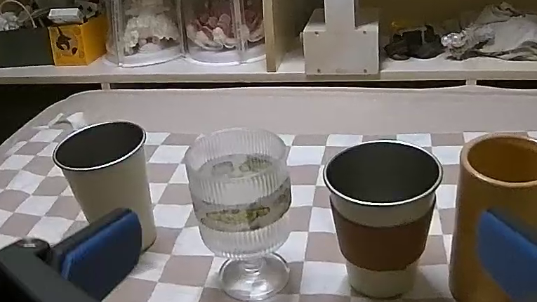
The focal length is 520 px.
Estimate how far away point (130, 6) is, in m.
0.993
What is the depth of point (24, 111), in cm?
105.3
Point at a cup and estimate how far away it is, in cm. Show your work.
Location: (382, 186)
Edge pixels: (354, 289), (391, 140)
Size in pixels = √((391 - 354)² + (289 - 140)²) = 154 px
Actual size ≈ 11.7 cm
Distance from the camera = focal length · actual size / size in pixels = 520 · 11.7 / 154 = 39.5 cm
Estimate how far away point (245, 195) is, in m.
0.335
